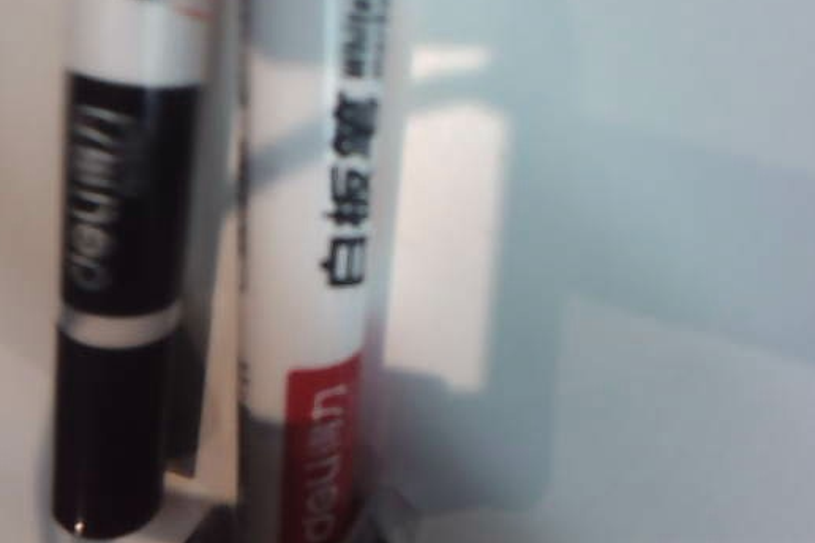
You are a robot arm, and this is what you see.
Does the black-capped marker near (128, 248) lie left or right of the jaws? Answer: left
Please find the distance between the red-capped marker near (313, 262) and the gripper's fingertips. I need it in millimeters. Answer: 40
